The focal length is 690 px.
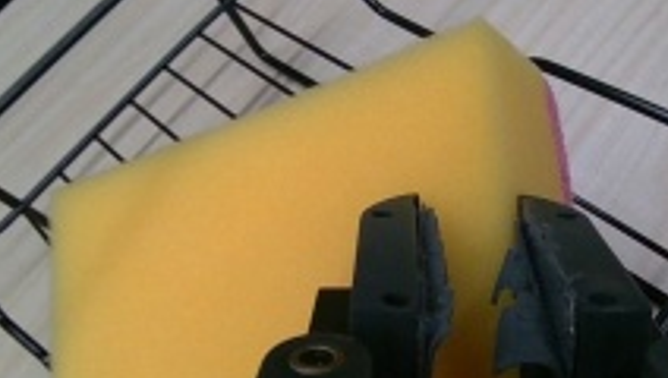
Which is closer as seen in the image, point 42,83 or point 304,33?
point 304,33

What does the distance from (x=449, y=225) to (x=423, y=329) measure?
0.036 meters

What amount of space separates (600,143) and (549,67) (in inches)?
2.08

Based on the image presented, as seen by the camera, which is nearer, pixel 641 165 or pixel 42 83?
pixel 641 165

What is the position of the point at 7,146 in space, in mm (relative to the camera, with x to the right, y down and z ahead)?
(-145, -19, 326)

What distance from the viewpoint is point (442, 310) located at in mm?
85

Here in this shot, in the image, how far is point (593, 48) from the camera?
0.229 metres

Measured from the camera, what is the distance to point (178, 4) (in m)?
0.329

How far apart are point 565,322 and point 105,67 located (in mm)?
290

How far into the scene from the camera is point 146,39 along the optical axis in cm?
32.6

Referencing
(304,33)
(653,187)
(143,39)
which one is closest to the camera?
(653,187)

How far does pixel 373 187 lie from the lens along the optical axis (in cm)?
12.3

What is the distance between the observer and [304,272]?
12.3 cm

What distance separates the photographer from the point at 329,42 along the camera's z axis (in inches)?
10.99

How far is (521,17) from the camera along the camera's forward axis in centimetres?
24.8

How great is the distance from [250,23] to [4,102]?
0.108 m

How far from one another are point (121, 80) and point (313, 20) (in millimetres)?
93

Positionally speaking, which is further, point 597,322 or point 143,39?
point 143,39

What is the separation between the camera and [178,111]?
29.3 centimetres

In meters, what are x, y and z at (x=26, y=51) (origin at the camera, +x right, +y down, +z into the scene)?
(-0.150, -0.067, 0.360)

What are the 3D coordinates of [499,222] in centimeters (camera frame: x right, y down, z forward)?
(2.7, 0.5, 10.8)

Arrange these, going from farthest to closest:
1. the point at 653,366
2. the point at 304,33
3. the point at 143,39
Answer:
the point at 143,39
the point at 304,33
the point at 653,366
